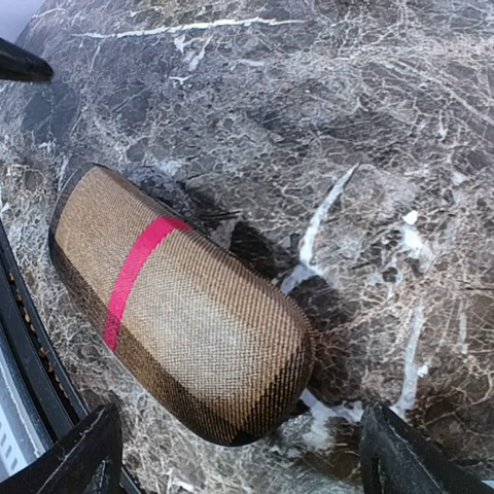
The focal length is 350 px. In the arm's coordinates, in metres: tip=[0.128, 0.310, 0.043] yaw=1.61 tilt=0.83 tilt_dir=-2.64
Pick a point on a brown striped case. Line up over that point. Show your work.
Brown striped case: pixel (211, 339)
Where the gripper would land: (250, 422)
Error right in the picture ≈ -0.011 m
Error up in the picture ≈ 0.026 m
Picture right, in the arm's axes = (cos(yaw), sin(yaw)) = (cos(1.61), sin(1.61)) = (-0.039, 0.999)
Picture up, in the arm's axes = (-sin(yaw), cos(yaw)) = (-0.999, -0.039)
Move = error right × picture right + error up × picture up = -0.011 × (-0.039, 0.999) + 0.026 × (-0.999, -0.039) = (-0.026, -0.012) m
New position = tip + move = (0.128, 0.310) + (-0.026, -0.012) = (0.102, 0.298) m
Length of the move = √((-0.026)² + (-0.012)²) = 0.029 m
Lined up already (within 0.02 m)? 0.029 ≥ 0.02, so no
